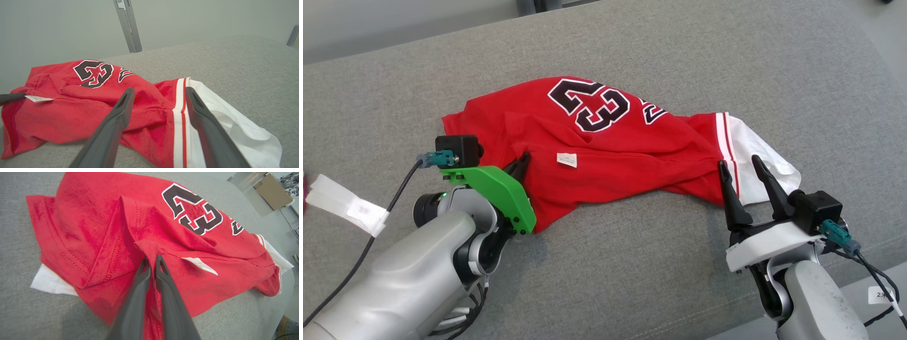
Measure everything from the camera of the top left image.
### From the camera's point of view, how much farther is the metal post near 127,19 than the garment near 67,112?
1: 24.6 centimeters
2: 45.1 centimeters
2

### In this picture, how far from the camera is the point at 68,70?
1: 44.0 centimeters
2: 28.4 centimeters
2

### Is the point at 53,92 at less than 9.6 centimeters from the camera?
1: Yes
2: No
2

